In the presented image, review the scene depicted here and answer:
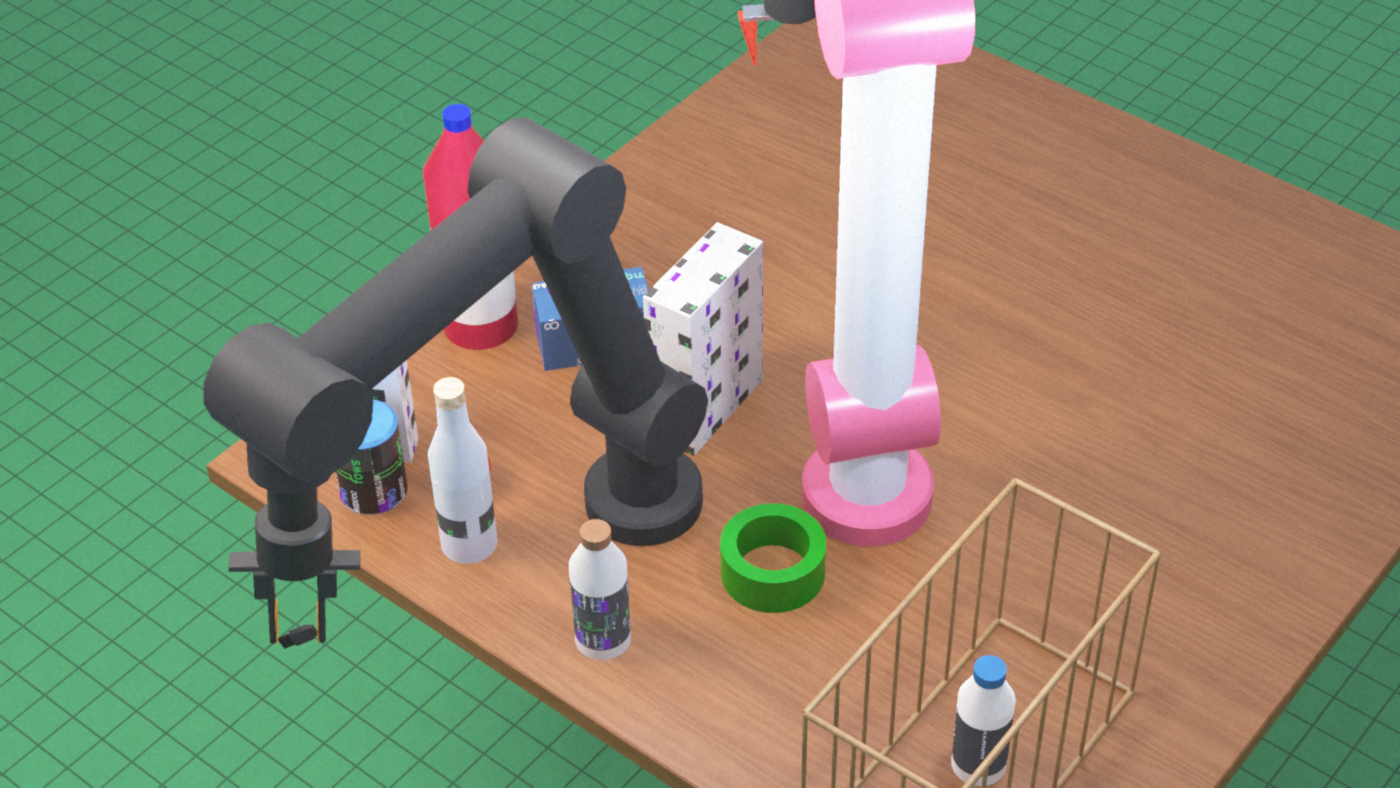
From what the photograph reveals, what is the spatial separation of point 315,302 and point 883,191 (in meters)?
1.703

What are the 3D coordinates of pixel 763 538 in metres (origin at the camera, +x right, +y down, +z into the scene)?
(0.067, 0.153, 2.379)

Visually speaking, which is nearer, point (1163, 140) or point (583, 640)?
point (583, 640)

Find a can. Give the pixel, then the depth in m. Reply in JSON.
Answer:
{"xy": [375, 467], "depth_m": 2.376}

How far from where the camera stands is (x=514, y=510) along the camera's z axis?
2431 millimetres

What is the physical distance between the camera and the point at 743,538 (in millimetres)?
2358

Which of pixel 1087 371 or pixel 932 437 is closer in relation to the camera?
pixel 932 437

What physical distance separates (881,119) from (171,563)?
1.572 m

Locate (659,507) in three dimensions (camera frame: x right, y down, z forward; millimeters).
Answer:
(-43, 120, 2383)

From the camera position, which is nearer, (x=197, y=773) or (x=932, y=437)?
(x=932, y=437)

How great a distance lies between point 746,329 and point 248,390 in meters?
0.751

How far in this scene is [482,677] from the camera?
3.048 m

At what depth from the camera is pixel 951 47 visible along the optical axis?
196.2 cm

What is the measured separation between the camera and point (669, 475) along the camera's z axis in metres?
2.370

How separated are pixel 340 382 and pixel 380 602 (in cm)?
133.7

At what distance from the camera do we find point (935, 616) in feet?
7.600

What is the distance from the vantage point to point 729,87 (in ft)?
9.709

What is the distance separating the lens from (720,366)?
2451 mm
